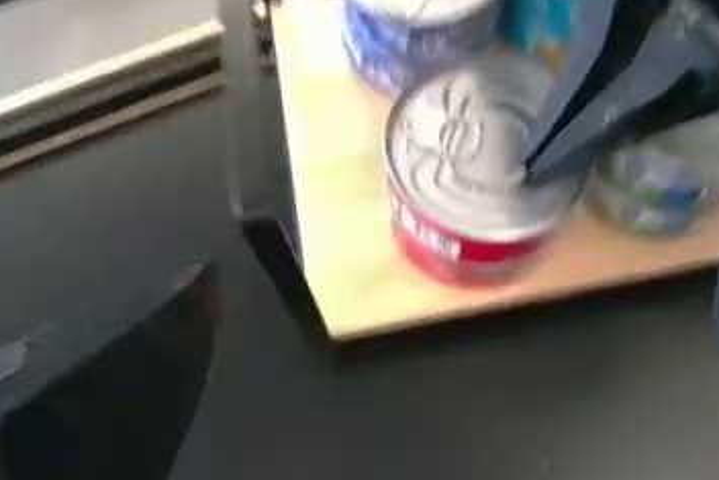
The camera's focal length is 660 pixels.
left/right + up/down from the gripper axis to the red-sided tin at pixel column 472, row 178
1.3 centimetres right and 3.7 centimetres down
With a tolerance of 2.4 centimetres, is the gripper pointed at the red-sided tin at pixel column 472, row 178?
no
